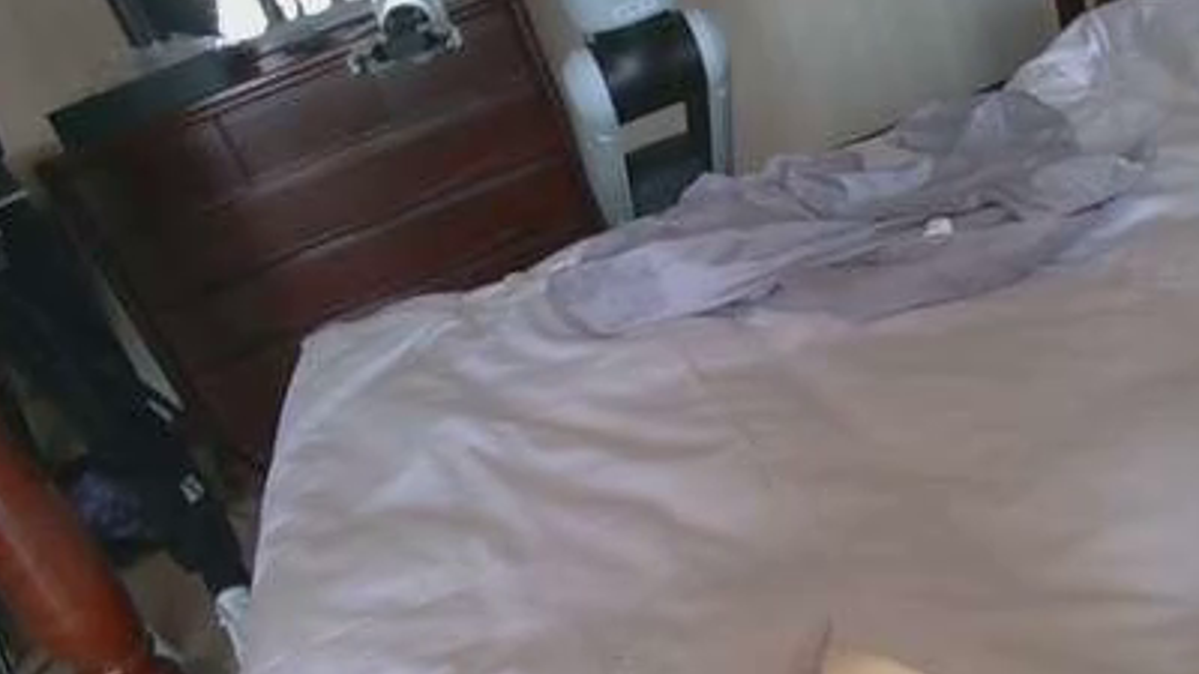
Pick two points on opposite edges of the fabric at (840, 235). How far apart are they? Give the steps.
True size ≈ 54.7 cm
Edges: (574, 320), (1094, 155)
Size in pixels = √((1094 - 574)² + (320 - 155)²) = 546 px
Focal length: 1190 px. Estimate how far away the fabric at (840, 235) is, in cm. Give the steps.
Distance from the camera = focal length · true size / size in pixels = 1190 · 54.7 / 546 = 119.2 cm
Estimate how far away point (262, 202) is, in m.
2.787
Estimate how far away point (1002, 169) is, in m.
1.138
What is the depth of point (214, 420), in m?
2.947
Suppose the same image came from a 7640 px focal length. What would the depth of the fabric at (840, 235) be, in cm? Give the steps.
Distance from the camera = focal length · true size / size in pixels = 7640 · 54.7 / 546 = 765.4 cm
